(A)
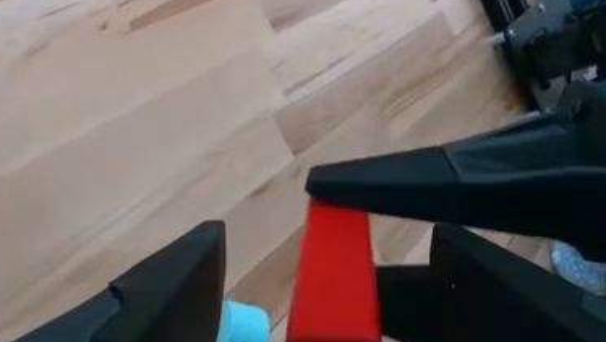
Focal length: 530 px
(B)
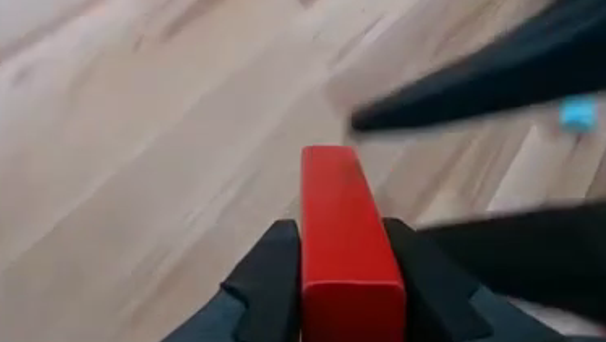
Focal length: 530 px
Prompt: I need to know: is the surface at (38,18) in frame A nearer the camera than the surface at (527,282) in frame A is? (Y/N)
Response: N

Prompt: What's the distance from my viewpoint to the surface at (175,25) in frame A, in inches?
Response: 14.2in

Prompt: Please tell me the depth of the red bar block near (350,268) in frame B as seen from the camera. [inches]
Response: 3.1in

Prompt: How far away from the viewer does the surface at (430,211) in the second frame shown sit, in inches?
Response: 16.4in

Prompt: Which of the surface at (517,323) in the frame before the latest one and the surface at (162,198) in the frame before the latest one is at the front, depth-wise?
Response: The surface at (517,323) in the frame before the latest one

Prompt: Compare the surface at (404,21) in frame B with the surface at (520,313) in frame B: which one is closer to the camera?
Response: The surface at (520,313) in frame B

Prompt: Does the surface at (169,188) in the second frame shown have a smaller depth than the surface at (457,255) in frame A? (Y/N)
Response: N

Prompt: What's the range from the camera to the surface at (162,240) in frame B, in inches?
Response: 12.1in

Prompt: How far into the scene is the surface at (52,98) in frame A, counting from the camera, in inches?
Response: 11.7in

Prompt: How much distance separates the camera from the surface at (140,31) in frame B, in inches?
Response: 13.2in

